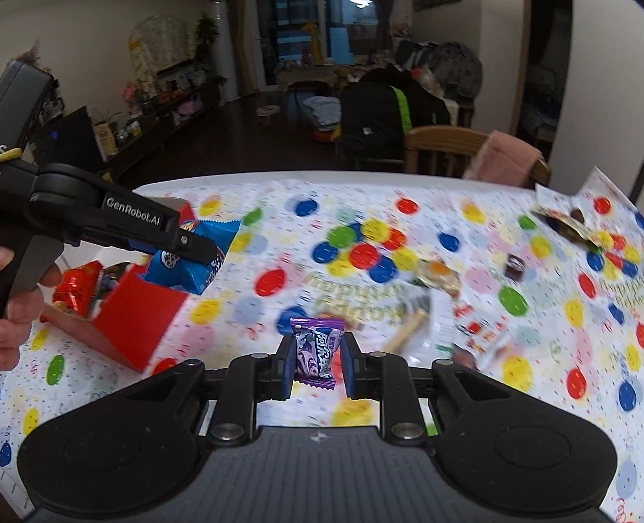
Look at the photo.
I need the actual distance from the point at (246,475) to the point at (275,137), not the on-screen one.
298cm

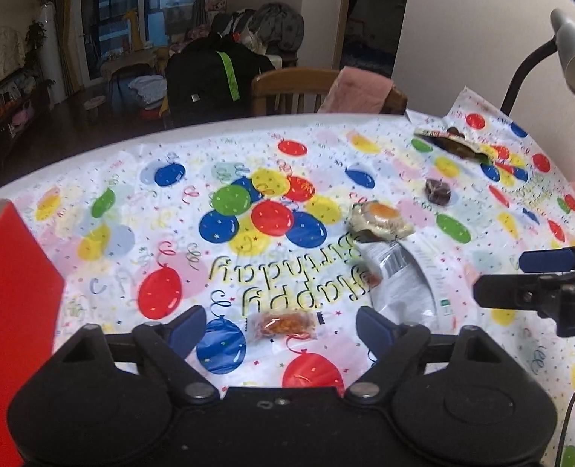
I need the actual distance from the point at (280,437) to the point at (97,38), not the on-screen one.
506cm

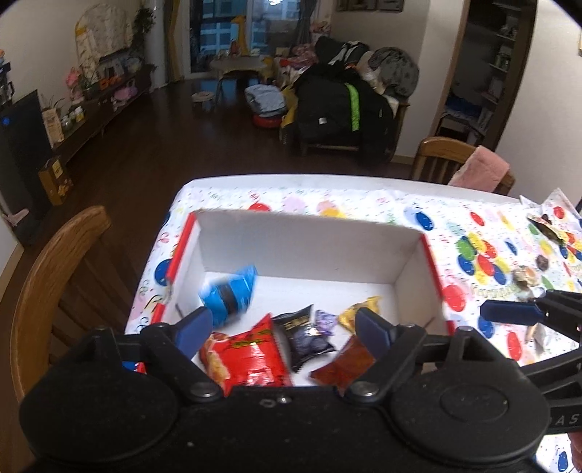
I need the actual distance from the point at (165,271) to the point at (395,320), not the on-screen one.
33cm

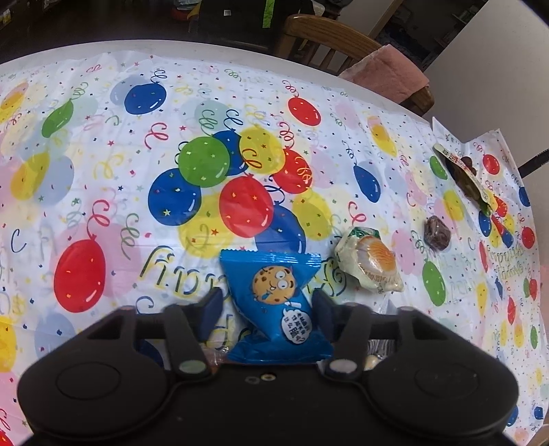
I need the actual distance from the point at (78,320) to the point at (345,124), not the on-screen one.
34cm

